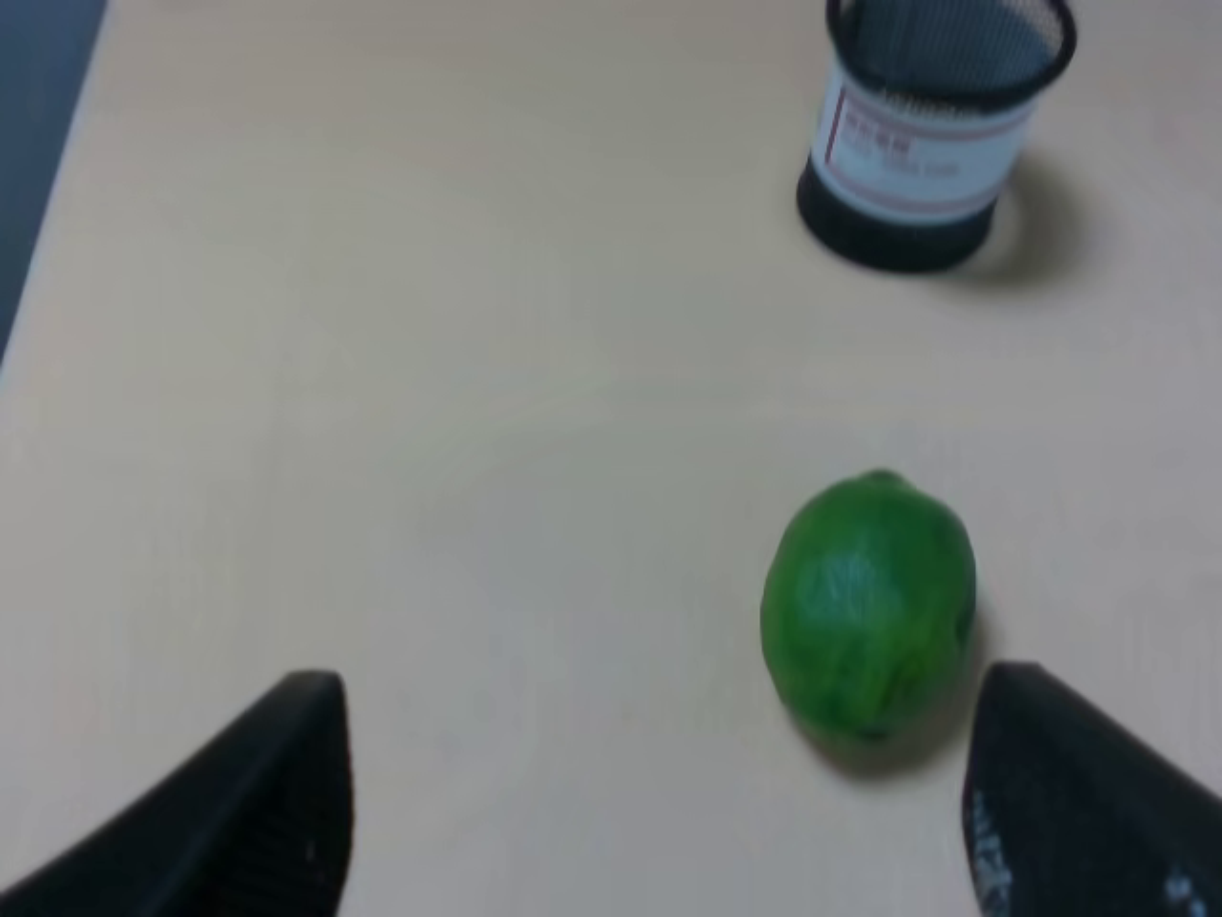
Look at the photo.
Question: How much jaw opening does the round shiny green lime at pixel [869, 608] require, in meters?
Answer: about 0.059m

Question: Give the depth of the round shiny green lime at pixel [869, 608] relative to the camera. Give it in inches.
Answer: about 12.4in

